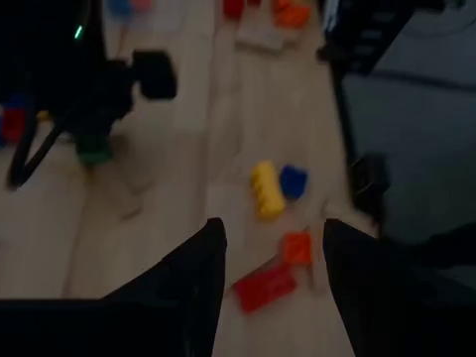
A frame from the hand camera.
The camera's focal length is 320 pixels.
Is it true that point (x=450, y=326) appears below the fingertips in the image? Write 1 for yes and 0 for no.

1.

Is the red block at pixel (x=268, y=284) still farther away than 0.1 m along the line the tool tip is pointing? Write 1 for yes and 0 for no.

1

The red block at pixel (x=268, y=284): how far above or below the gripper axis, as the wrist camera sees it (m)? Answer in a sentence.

That's 0.166 m down, gripper frame.

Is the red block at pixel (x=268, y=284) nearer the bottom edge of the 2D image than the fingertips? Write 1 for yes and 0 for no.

1.

